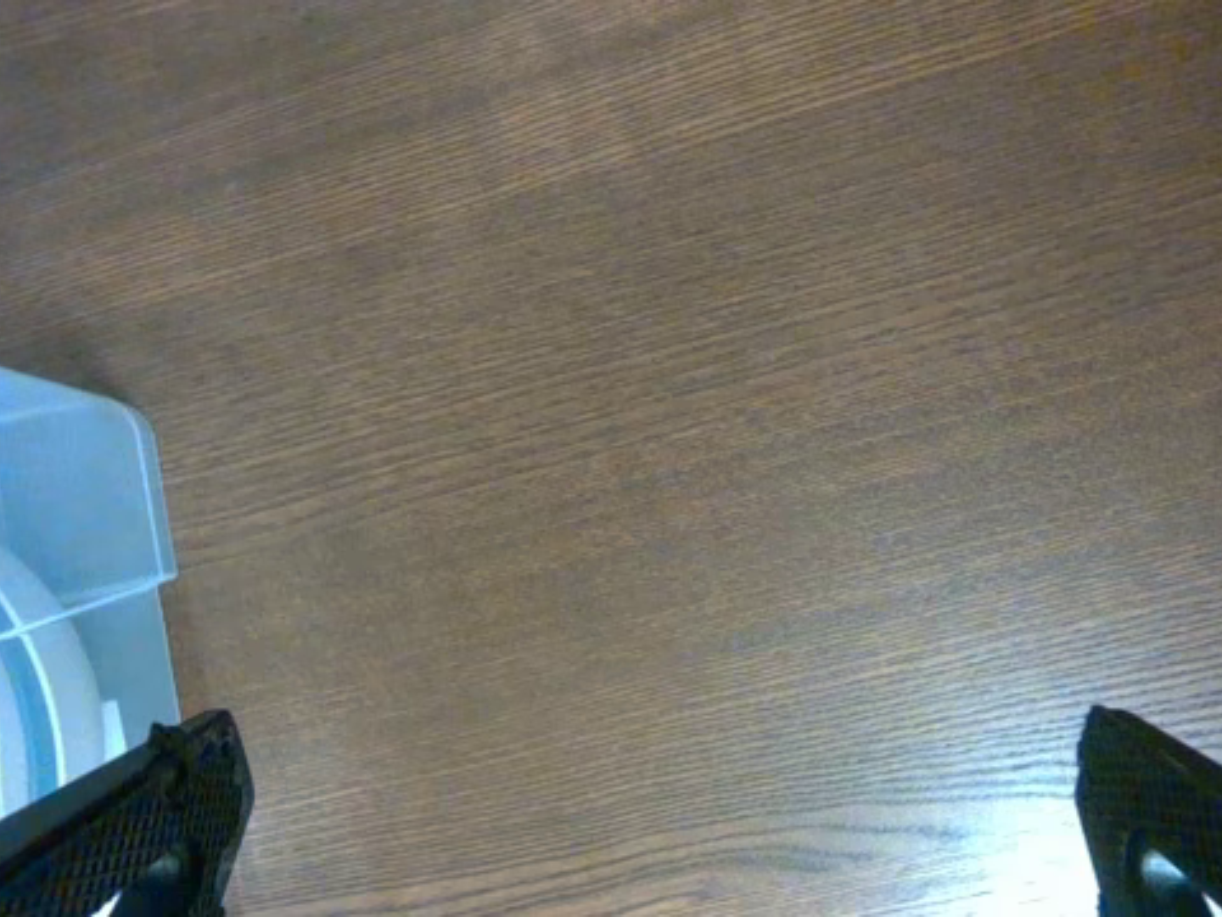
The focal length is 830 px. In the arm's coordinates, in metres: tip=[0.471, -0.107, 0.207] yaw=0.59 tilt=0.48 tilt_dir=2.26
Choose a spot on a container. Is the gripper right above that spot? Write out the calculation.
Container: at (3, 671)
Going straight down, the gripper lands at: (674, 577)
Offset right in the image ≈ -0.214 m
Offset up in the image ≈ -0.028 m
Image right, in the arm's axes = (cos(yaw), sin(yaw)) = (cos(0.59), sin(0.59)) = (0.831, 0.556)
Image up, in the arm's axes = (-sin(yaw), cos(yaw)) = (-0.556, 0.831)
Move = offset right · image right + offset up · image up = -0.214 · (0.831, 0.556) + (-0.028) · (-0.556, 0.831) = (-0.162, -0.142) m
New position = tip + move = (0.471, -0.107) + (-0.162, -0.142) = (0.309, -0.249) m
Length of the move = √((-0.162)² + (-0.142)²) = 0.215 m
Lined up (within 0.02 m)? 0.215 ≥ 0.02, so no
